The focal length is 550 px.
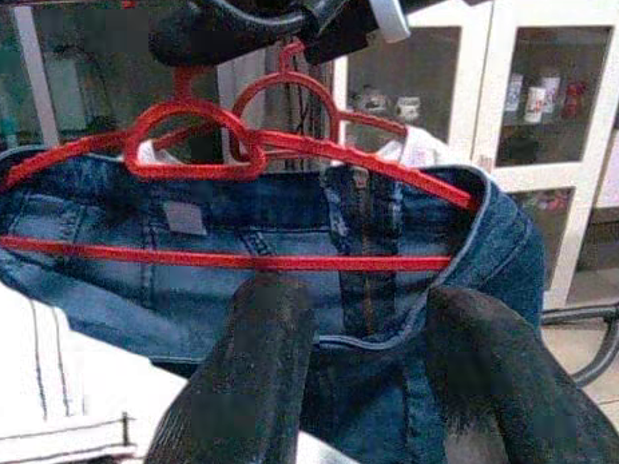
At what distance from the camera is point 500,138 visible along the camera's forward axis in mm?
1116

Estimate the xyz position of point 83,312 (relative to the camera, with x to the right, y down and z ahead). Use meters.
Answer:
(-0.114, 0.041, 0.278)

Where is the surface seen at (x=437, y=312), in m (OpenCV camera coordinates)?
(0.023, 0.014, 0.095)

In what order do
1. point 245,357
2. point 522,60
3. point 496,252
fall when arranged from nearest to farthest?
point 245,357 → point 496,252 → point 522,60

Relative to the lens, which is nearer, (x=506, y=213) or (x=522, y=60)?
(x=506, y=213)

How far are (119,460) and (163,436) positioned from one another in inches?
4.06

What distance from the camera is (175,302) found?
11.52 inches

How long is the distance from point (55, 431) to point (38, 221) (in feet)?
0.555

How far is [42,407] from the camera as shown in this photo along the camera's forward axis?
0.493ft

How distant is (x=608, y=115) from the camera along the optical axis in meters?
1.124

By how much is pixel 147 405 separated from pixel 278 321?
0.323 ft

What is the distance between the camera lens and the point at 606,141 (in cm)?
114.3

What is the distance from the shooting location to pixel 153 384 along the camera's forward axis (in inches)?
6.41

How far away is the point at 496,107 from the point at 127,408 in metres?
1.034

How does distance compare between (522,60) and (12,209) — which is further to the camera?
(522,60)

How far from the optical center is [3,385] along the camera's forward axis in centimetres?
14.8

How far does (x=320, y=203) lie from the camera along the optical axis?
0.287 m

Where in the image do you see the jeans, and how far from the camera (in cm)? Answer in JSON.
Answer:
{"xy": [158, 272], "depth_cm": 29.2}
